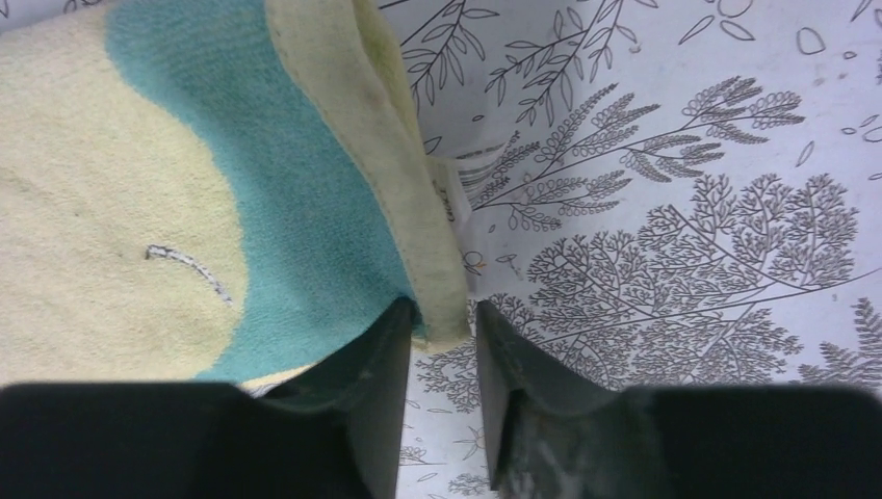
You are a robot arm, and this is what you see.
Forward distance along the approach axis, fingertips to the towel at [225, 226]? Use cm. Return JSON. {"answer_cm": 1}
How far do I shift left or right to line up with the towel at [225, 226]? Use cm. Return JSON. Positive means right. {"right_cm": -6}
